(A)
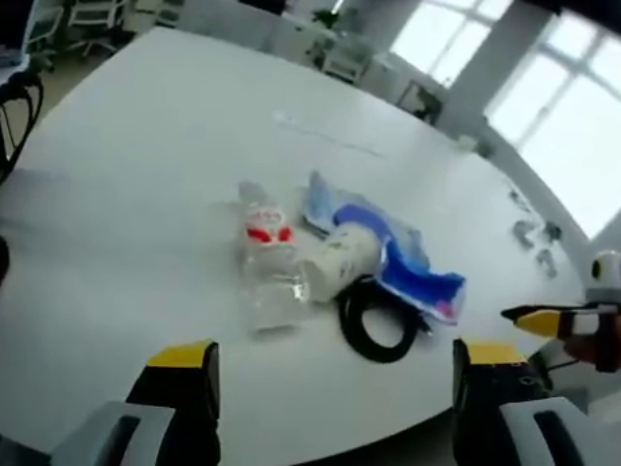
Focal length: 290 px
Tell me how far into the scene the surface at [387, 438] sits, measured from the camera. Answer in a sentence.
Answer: The surface at [387, 438] sits 229 millimeters from the camera.
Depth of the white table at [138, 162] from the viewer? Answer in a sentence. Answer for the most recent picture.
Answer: Seen from the camera, the white table at [138, 162] lies at a depth of 325 millimeters.
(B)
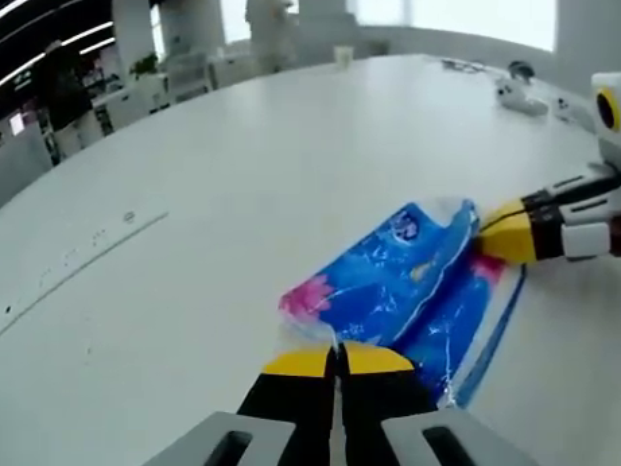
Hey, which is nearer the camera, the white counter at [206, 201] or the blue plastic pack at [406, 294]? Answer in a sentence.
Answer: Checking the white counter at [206, 201] against the blue plastic pack at [406, 294], the one with less depth is the blue plastic pack.
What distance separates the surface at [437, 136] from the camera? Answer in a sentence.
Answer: From the viewpoint of this photo, the surface at [437, 136] is 342 millimeters away.
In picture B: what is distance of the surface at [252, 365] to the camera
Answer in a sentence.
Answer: From the lens, the surface at [252, 365] is about 139 millimeters away.
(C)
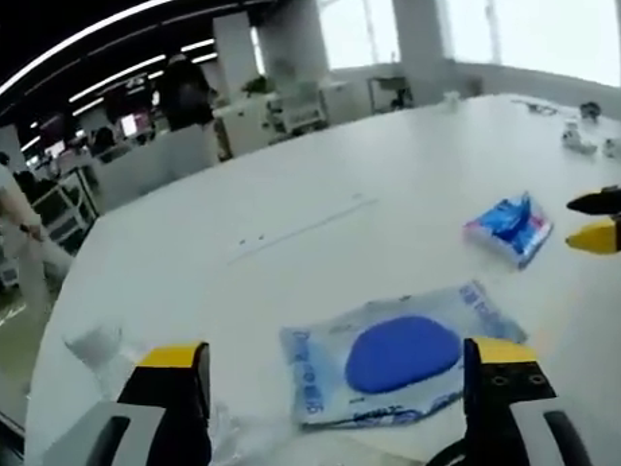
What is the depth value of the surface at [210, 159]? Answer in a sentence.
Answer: The surface at [210, 159] has a depth from the camera of 1043 millimeters.
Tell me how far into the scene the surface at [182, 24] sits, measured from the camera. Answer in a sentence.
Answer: The camera sees the surface at [182, 24] at a depth of 3829 millimeters.
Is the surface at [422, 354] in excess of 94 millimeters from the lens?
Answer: Yes.
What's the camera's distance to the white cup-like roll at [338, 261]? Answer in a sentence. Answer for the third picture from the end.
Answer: By my estimate, the white cup-like roll at [338, 261] is 290 millimeters from the camera.
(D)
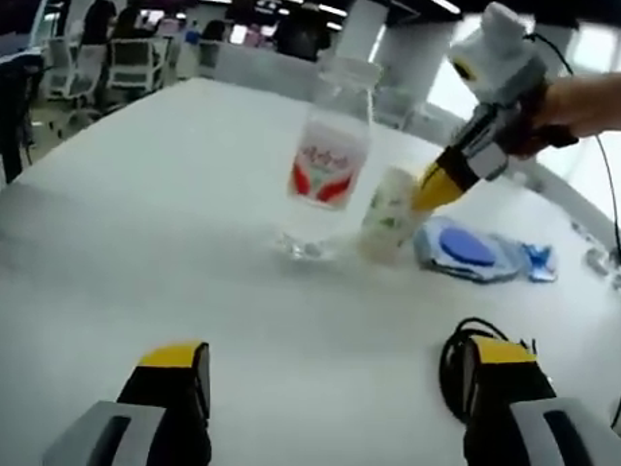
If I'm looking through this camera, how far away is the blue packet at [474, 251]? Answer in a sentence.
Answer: The blue packet at [474, 251] has a depth from the camera of 360 millimeters.
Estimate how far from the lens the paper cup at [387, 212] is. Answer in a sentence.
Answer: The distance from the camera to the paper cup at [387, 212] is 270 millimeters.
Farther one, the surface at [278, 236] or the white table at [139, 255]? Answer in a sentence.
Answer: Measured from the camera, the farther of the surface at [278, 236] and the white table at [139, 255] is the surface at [278, 236].
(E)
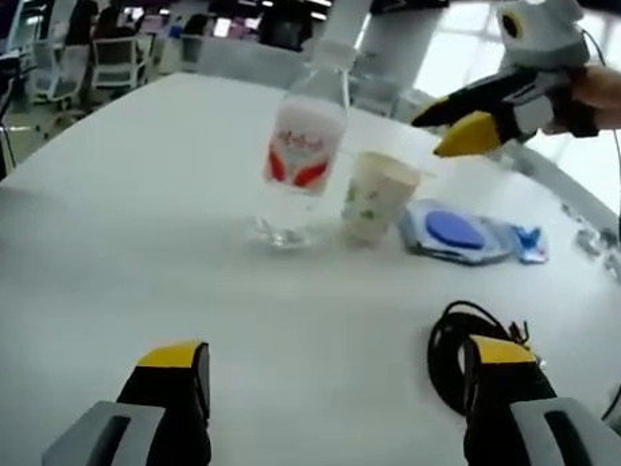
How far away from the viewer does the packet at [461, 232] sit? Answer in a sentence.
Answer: The distance between the lens and the packet at [461, 232] is 367 millimeters.
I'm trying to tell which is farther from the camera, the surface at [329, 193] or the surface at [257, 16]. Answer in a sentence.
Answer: Between the surface at [257, 16] and the surface at [329, 193], the one that lies farther from the camera is the surface at [257, 16].
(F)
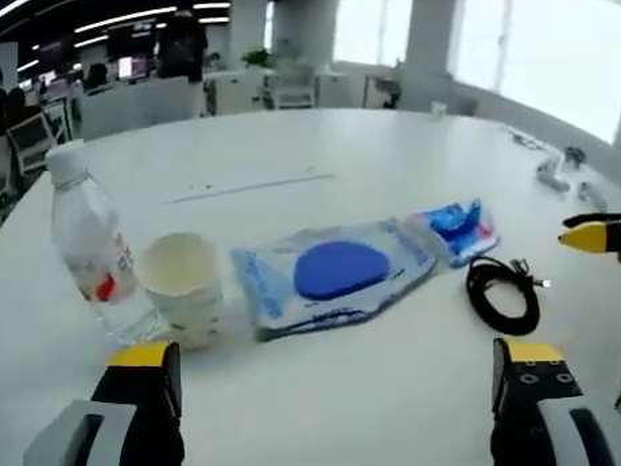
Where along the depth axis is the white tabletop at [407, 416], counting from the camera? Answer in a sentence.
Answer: The estimated depth of the white tabletop at [407, 416] from the camera is 178 millimeters.
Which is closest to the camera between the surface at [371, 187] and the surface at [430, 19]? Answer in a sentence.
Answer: Comparing the surface at [371, 187] and the surface at [430, 19], the smaller distance from the camera belongs to the surface at [371, 187].
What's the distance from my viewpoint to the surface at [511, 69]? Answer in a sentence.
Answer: The depth of the surface at [511, 69] is 1619 millimeters.
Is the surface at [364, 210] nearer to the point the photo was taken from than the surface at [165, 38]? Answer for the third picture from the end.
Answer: Yes.
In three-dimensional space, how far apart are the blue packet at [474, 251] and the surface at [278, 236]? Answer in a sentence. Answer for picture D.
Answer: The distance from the blue packet at [474, 251] to the surface at [278, 236] is 278 millimeters.
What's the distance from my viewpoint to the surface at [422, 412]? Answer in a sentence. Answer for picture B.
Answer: Relative to the camera, the surface at [422, 412] sits at a depth of 62 millimeters.
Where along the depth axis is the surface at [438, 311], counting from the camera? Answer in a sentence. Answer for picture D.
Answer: Seen from the camera, the surface at [438, 311] lies at a depth of 252 millimeters.
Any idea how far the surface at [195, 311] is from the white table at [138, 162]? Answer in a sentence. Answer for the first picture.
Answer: From the surface at [195, 311] to the white table at [138, 162] it is 222 millimeters.
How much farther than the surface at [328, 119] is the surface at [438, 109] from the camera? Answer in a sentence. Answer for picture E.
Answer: How much farther the surface at [438, 109] is than the surface at [328, 119] from the camera: 41 millimeters.
